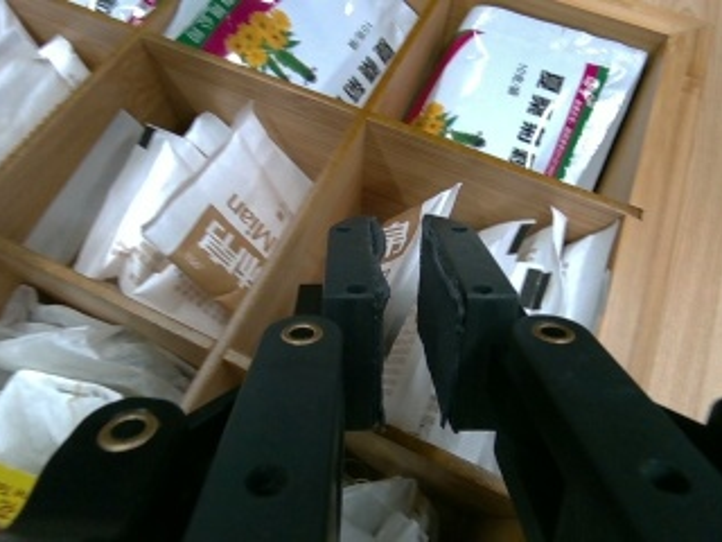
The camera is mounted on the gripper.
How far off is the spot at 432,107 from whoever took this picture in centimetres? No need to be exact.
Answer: 15
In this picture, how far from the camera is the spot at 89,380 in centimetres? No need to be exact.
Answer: 11
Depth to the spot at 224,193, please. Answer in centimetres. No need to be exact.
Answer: 13
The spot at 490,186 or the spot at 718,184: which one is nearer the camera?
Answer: spot at 490,186
